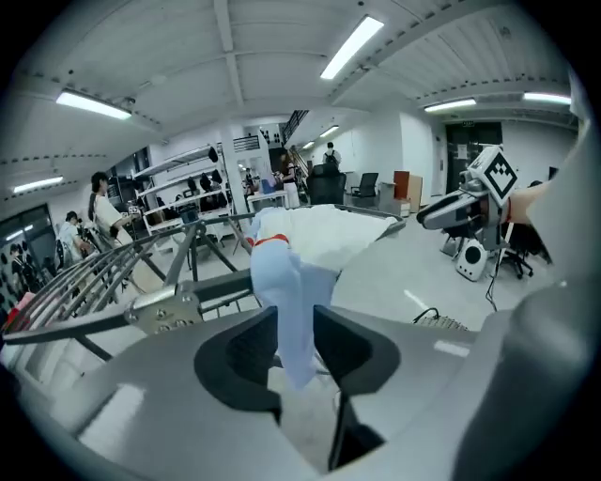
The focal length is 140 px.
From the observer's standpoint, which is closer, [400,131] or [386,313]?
[386,313]

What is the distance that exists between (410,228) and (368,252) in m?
1.302

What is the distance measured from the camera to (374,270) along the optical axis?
4.643ft

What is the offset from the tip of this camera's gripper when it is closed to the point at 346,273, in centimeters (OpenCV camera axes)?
(54.2, 33.3, 133.3)

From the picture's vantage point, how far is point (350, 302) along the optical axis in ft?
3.598

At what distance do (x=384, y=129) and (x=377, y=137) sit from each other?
1.098 ft

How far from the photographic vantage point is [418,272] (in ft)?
3.989

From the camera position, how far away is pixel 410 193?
271.0 cm

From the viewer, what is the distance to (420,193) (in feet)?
9.151

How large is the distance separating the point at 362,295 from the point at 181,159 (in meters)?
3.705

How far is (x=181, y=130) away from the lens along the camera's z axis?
223.3cm

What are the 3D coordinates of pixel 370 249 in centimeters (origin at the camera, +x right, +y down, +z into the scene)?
(103.9, 15.8, 180.3)

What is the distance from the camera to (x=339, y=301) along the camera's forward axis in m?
1.130

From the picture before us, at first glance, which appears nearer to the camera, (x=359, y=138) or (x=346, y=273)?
(x=346, y=273)

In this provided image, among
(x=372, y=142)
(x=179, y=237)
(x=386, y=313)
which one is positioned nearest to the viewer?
(x=386, y=313)

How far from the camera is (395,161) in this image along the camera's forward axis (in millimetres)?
2764

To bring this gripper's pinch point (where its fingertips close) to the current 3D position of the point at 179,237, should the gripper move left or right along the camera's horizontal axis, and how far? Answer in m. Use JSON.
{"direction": "left", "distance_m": 1.622}

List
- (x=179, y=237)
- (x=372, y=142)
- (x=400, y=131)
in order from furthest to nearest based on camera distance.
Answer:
(x=372, y=142) → (x=400, y=131) → (x=179, y=237)

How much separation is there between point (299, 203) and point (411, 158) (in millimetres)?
3026

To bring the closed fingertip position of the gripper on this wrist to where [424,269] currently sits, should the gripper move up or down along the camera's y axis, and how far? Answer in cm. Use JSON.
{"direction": "down", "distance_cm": 29.6}

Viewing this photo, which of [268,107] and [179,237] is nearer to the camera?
[179,237]

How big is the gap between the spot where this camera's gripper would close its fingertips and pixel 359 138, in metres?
5.142

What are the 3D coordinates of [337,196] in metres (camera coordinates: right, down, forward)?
(0.550, -0.530, 1.737)

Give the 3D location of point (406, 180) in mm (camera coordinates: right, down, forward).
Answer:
(2552, -1312, 2624)

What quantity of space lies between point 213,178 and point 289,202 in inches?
60.94

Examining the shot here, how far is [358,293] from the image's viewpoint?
3.823ft

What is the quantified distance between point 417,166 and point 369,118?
1.847m
